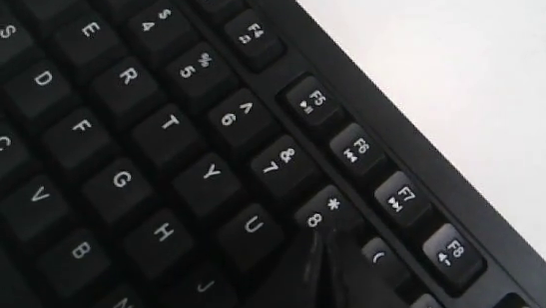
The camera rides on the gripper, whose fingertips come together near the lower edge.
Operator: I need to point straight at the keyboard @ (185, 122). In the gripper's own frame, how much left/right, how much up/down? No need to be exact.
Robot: In the gripper's own frame, pointing the fingers straight at the keyboard @ (185, 122) calls for a shift of 4 centimeters to the left and 3 centimeters up.
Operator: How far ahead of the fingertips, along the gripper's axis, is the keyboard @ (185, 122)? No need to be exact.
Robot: About 3 centimeters.
